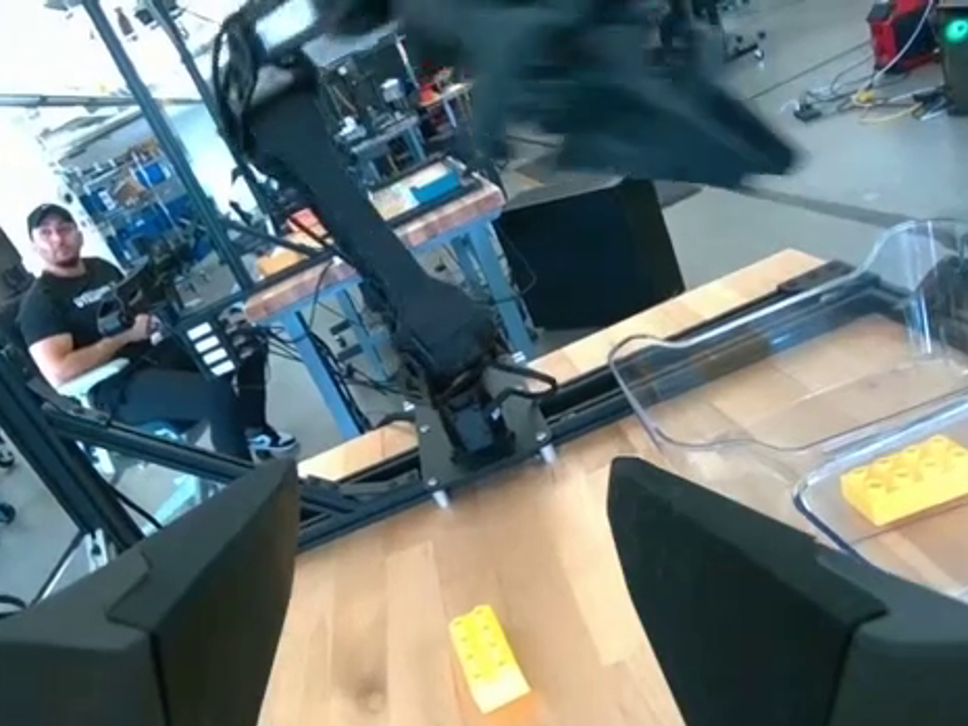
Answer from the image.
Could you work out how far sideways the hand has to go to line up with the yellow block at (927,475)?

11.6 in right

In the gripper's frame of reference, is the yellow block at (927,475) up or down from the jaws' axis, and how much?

5.4 in down

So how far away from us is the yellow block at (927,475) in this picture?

15.1 in

